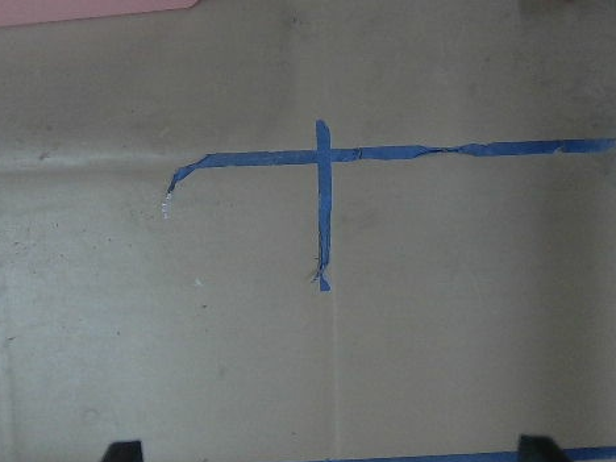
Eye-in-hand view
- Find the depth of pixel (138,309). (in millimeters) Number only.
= 458
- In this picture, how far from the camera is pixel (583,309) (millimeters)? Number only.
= 481
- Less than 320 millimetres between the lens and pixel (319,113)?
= No.
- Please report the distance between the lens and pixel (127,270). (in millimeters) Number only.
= 455
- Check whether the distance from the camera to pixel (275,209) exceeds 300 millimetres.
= Yes.
